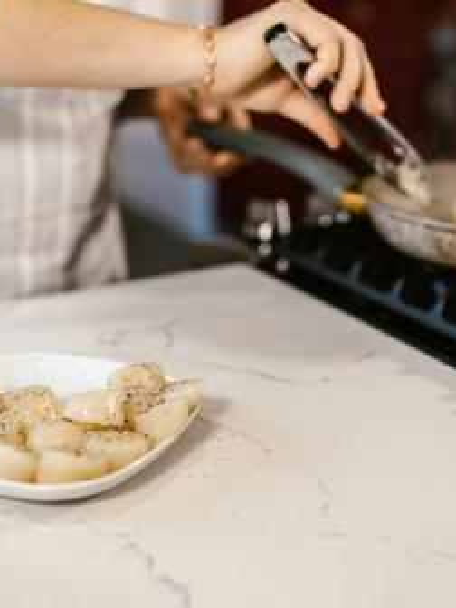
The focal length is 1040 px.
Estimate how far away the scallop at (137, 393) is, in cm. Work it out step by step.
Edge pixels: (124, 406), (167, 381)
True size ≈ 3.7 cm
Size in pixels = √((167 - 124)² + (406 - 381)²) = 50 px
Depth = focal length · true size / size in pixels = 1040 · 3.7 / 50 = 77.0 cm
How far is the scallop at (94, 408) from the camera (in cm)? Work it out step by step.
Edge pixels: (63, 409), (125, 411)
True size ≈ 4.3 cm
Size in pixels = √((125 - 63)² + (411 - 409)²) = 62 px
Depth = focal length · true size / size in pixels = 1040 · 4.3 / 62 = 72.1 cm
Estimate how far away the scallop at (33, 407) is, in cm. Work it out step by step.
Edge pixels: (11, 412), (56, 396)
True size ≈ 3.4 cm
Size in pixels = √((56 - 11)² + (412 - 396)²) = 48 px
Depth = focal length · true size / size in pixels = 1040 · 3.4 / 48 = 73.7 cm
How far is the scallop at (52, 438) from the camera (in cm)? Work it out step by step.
Edge pixels: (28, 435), (84, 436)
True size ≈ 3.8 cm
Size in pixels = √((84 - 28)² + (436 - 435)²) = 56 px
Depth = focal length · true size / size in pixels = 1040 · 3.8 / 56 = 70.6 cm
